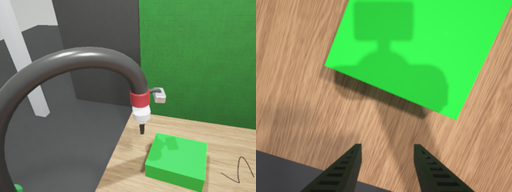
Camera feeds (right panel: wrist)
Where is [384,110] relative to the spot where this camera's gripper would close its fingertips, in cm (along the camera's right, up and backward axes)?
(-0.1, 1.9, -14.9)

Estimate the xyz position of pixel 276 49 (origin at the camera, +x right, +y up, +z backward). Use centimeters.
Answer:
(-15.5, 6.7, -26.4)

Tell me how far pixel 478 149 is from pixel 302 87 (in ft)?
0.96

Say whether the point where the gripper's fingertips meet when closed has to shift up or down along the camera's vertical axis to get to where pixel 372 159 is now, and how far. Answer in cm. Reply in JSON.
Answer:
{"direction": "down", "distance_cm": 5.9}

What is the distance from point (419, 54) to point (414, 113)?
0.11 m

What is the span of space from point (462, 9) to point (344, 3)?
158mm

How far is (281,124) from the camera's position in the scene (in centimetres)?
27.9

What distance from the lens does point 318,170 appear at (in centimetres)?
107.1

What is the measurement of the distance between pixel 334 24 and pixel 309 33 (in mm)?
37

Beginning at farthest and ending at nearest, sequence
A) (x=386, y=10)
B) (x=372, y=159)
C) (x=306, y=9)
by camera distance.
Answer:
(x=372, y=159) > (x=306, y=9) > (x=386, y=10)

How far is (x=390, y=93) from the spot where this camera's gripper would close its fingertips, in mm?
153

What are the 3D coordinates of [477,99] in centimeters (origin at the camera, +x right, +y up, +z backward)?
(14.6, -0.5, -28.5)

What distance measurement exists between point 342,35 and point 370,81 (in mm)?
57

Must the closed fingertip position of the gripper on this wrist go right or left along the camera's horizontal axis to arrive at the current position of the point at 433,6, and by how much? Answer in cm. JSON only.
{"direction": "right", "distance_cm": 5.0}

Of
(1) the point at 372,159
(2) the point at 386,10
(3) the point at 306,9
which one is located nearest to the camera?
(2) the point at 386,10

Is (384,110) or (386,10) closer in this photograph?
(386,10)

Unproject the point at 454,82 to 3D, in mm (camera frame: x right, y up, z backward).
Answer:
(80, 15, -208)

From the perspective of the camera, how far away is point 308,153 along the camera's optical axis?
11.27 inches

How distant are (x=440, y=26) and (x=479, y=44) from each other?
0.05 meters

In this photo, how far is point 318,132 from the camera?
0.28 meters

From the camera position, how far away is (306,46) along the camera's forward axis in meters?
0.27

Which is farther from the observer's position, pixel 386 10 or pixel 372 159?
pixel 372 159

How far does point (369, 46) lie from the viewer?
0.655ft

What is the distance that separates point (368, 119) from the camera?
0.928ft

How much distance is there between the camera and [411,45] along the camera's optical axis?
0.20 meters

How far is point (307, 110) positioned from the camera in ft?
0.91
